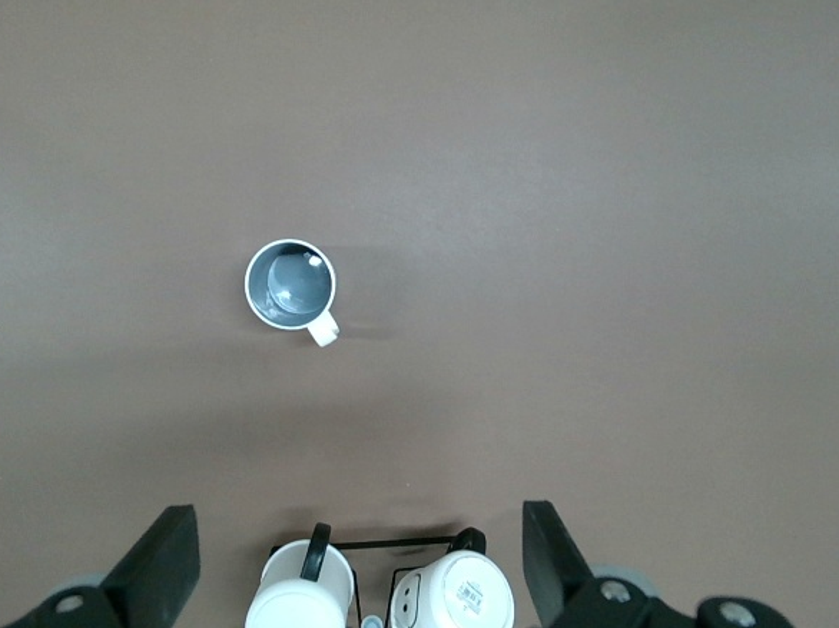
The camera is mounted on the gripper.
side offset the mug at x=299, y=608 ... left: 2.7 inches
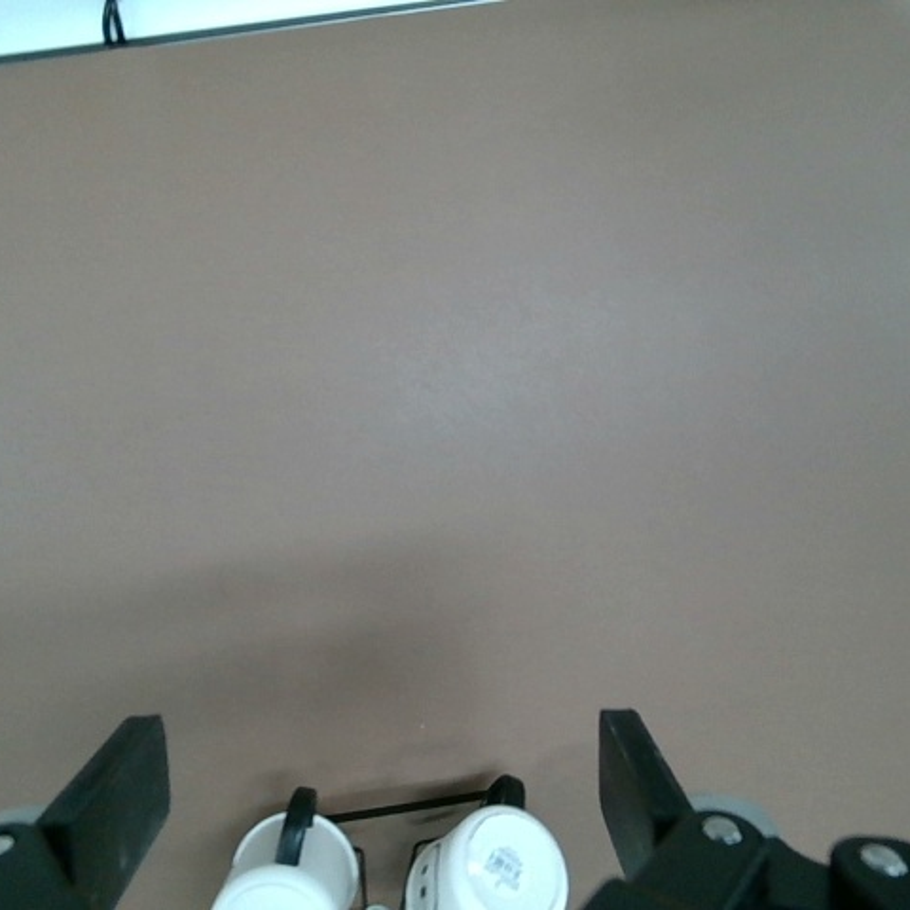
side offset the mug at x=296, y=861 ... left: 3.0 inches
